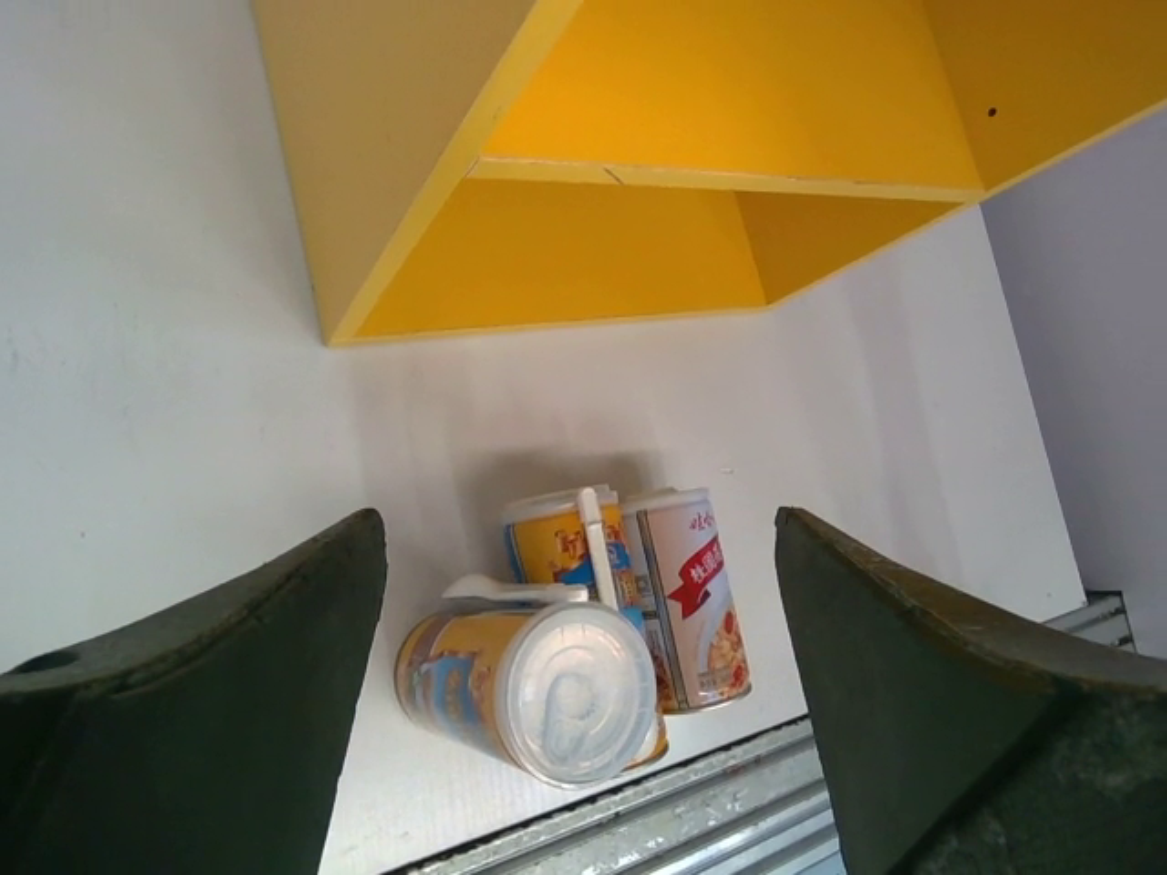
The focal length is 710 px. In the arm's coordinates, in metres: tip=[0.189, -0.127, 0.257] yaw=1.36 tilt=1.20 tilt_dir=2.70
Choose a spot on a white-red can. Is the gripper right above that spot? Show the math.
White-red can: at (675, 545)
Spot straight below the gripper: (337, 587)
Gap right in the picture: about 0.170 m
Gap up in the picture: about 0.024 m
Picture right, in the arm's axes = (cos(yaw), sin(yaw)) = (cos(1.36), sin(1.36)) = (0.209, 0.978)
Picture up, in the arm's axes = (-sin(yaw), cos(yaw)) = (-0.978, 0.209)
Move = gap right * picture right + gap up * picture up = 0.170 * (0.209, 0.978) + 0.024 * (-0.978, 0.209) = (0.012, 0.171) m
Target = tip + move = (0.189, -0.127) + (0.012, 0.171) = (0.201, 0.044) m
Length of the move = sqrt(0.012^2 + 0.171^2) = 0.171 m
Lined up (within 0.02 m)? 0.171 >= 0.02, so no
